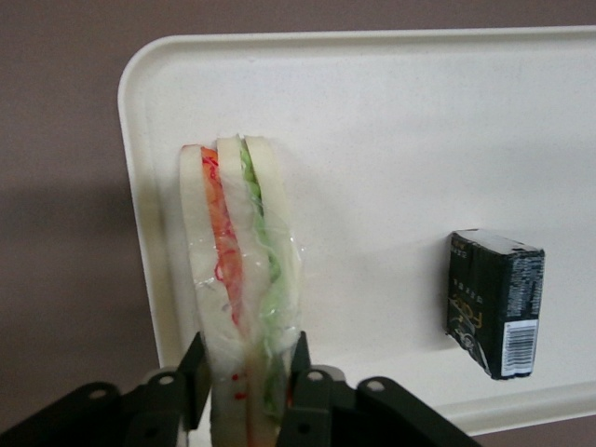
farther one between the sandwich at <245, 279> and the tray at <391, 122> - The tray.
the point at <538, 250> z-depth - 0.183 metres.
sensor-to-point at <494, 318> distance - 0.191 metres.
